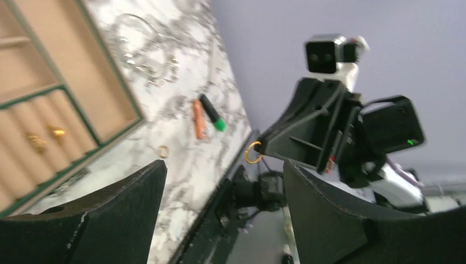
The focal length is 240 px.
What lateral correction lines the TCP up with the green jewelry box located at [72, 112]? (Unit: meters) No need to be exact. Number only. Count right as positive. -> -0.14
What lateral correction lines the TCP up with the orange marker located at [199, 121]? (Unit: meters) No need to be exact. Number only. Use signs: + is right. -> -0.07
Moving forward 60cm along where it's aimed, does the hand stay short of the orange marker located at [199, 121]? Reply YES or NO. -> NO
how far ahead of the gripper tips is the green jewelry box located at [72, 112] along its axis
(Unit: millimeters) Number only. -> 77
